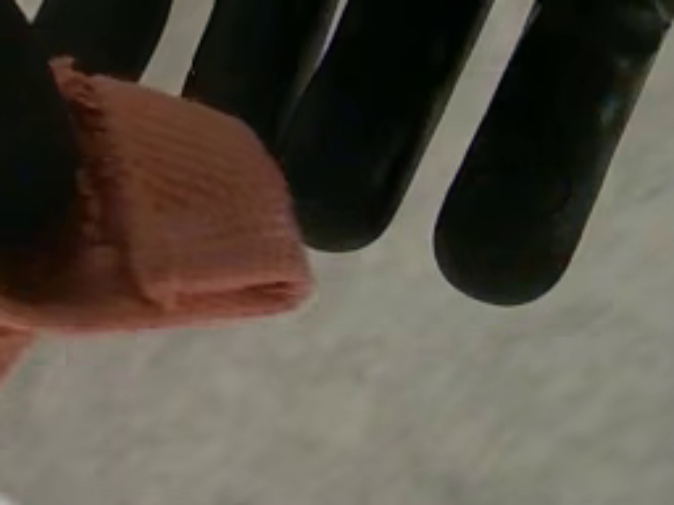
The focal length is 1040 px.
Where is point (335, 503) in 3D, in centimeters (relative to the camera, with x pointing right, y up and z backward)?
(-0.2, -15.6, -64.9)

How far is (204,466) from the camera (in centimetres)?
66.0

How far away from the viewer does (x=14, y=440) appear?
678 mm

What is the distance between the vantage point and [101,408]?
66.9 centimetres

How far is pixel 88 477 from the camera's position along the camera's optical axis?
0.671 m

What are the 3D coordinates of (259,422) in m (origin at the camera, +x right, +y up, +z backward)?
(-0.050, -0.107, -0.654)

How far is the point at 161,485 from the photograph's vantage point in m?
0.664

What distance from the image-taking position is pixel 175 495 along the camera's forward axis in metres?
0.663

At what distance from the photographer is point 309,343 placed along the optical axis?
648mm

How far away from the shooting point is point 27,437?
0.676m

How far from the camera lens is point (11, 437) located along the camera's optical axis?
678mm
